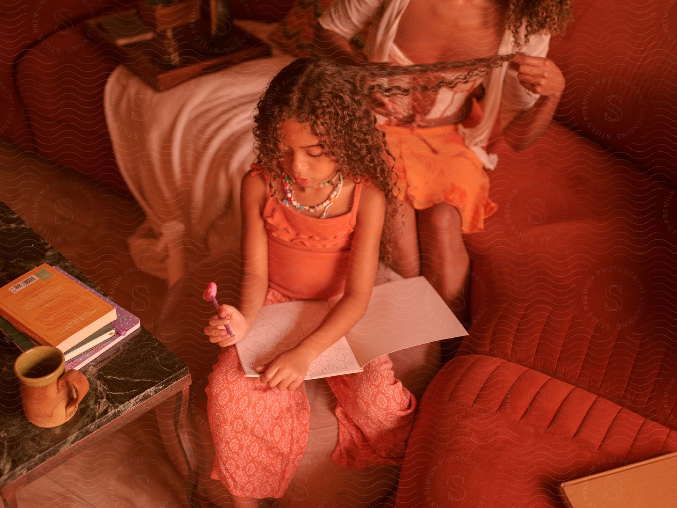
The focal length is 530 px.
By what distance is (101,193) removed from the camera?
171 centimetres

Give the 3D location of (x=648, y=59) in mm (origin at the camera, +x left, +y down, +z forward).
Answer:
(-527, -331, 906)

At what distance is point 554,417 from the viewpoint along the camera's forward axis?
962mm

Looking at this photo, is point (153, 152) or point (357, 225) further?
point (153, 152)

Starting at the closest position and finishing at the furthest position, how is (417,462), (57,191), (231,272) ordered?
(417,462)
(231,272)
(57,191)

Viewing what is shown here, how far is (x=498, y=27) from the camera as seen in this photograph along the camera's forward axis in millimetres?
986

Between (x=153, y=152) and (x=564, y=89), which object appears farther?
(x=153, y=152)

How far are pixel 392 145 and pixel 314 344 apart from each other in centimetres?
43

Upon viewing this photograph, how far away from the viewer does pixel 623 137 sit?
0.97 m

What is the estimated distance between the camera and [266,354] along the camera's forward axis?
101cm

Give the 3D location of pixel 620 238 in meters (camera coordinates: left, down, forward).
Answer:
(-0.52, -0.03, 0.99)

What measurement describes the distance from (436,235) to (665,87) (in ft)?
1.57

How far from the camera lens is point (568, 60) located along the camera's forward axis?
0.97 meters

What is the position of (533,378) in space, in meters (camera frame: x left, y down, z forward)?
(-0.37, 0.24, 1.01)

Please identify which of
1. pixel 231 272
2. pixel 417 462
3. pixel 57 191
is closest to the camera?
pixel 417 462

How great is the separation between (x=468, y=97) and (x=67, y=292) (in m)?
0.85

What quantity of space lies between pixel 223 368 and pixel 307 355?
165mm

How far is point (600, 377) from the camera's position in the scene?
0.99 m

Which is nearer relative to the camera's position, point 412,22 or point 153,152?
point 412,22

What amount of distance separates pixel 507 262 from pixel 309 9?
681 millimetres

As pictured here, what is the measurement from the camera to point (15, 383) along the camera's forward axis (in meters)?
0.89

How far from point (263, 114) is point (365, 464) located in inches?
27.3

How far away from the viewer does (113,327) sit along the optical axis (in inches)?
37.7
